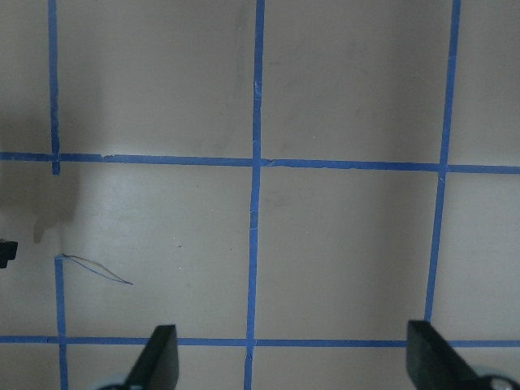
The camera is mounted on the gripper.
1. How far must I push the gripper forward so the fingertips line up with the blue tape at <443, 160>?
13.0 in ahead.
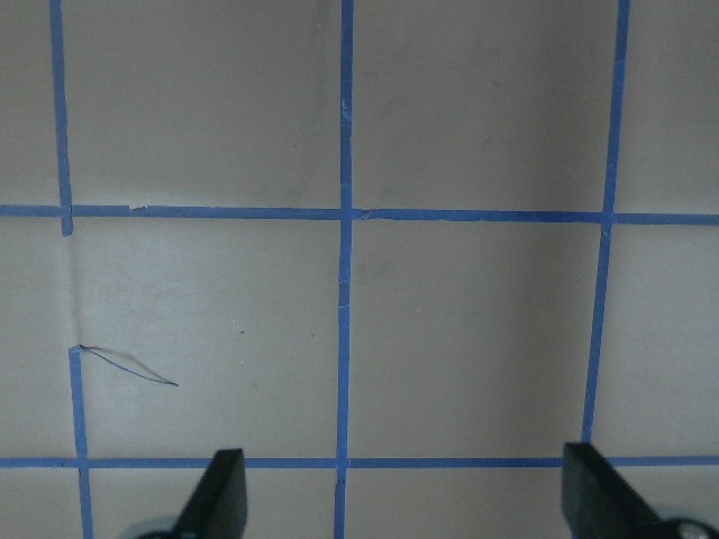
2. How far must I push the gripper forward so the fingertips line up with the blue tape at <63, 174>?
12.0 in ahead.
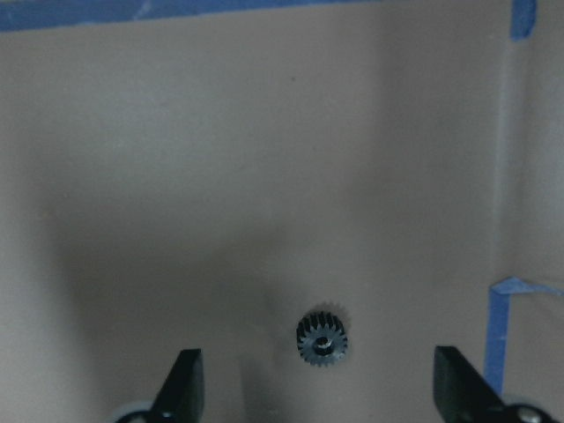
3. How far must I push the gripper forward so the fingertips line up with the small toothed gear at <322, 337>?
0.8 in ahead.
